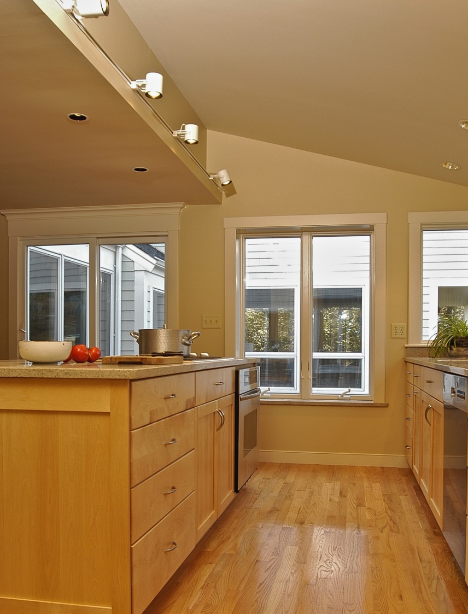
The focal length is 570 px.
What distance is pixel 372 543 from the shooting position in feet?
8.71

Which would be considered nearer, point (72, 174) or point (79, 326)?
point (72, 174)

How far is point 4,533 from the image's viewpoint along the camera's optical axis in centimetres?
173

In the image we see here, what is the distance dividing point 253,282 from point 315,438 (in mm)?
1347

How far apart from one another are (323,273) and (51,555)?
3.34 meters

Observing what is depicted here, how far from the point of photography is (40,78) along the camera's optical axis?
2420 mm

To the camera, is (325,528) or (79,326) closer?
(325,528)

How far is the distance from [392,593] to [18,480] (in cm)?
142

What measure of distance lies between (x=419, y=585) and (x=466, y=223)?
290 cm

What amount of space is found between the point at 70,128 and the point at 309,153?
2.12 metres

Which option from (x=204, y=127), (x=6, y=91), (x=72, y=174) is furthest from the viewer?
(x=204, y=127)

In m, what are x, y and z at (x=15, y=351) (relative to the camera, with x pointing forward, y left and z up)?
(4.82, 1.85, -0.38)

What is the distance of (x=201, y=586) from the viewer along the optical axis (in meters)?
2.17

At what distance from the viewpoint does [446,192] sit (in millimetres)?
4302

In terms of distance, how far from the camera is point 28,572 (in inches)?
67.3

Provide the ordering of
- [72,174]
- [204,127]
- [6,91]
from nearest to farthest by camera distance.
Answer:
[6,91], [72,174], [204,127]

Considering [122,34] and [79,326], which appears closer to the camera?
[122,34]

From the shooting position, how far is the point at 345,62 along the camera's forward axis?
113 inches

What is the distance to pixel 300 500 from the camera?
340cm

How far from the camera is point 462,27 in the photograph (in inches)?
91.6

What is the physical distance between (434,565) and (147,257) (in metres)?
3.21

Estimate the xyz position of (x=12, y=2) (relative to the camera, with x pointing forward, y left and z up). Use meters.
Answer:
(1.90, 0.73, 1.00)

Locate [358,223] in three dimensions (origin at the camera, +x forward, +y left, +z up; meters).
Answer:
(4.41, -0.97, 0.65)
